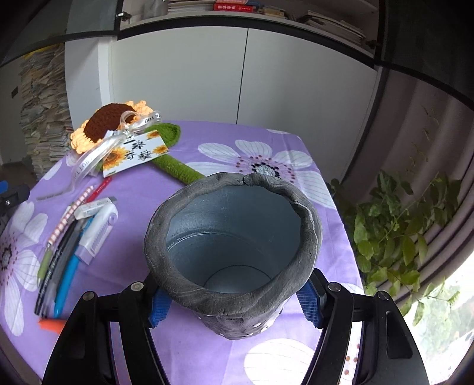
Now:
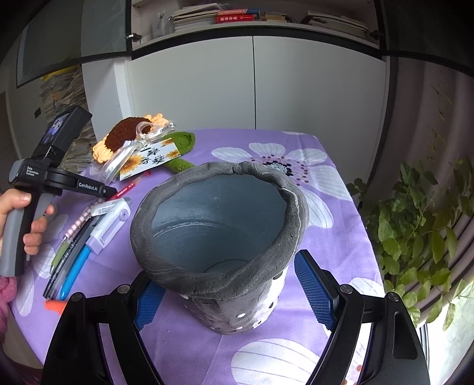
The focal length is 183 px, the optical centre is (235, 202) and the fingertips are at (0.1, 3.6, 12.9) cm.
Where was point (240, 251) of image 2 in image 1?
[244, 257]
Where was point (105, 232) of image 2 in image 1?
[95, 239]
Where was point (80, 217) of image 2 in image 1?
[62, 220]
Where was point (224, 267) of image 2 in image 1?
[232, 276]
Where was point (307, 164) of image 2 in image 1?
[293, 168]
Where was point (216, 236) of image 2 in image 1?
[222, 244]
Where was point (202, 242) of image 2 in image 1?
[208, 250]
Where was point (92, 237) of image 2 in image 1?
[82, 247]
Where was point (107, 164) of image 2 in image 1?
[86, 154]
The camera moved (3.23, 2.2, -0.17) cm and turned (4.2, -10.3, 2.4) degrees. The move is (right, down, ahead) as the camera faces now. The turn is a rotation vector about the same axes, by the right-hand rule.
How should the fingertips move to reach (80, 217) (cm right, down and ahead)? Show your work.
Match in image 1: (62, 220)
Lens distortion: too large to triangulate
Depth by eye ≈ 19.3 cm
Right of the camera ≈ -22.3 cm
Down from the camera ≈ 2.2 cm
From the fingertips = (right, down, depth) − fingertips = (-22.3, 2.2, 19.3) − (0.1, 3.6, 12.9) = (-22.4, -1.4, 6.4) cm
Between the fingers? no
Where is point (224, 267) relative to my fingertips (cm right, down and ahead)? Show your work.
Match in image 1: (232, 276)
Lens distortion: small
Without the rotation = (232, 276) rotated by (-4.2, 10.3, -2.4) degrees = (269, 293)
Shift in x = 269 − 224 = 45 px
Pixels from centre = 269 − 235 = 34 px
Depth = (focal length × move right − pixels from centre × move ahead) / shift = (183 × 3.23 − 34 × (-0.17)) / 45 = (591.09 − (-5.78)) / 45 = 596.87 / 45 = 13.3 cm
Right of the camera ≈ -0.8 cm
Down from the camera ≈ 5.0 cm
From the fingertips = (right, down, depth) − fingertips = (-0.8, 5.0, 13.3) − (0.1, 3.6, 12.9) = (-0.9, 1.4, 0.4) cm
Between the fingers? maybe
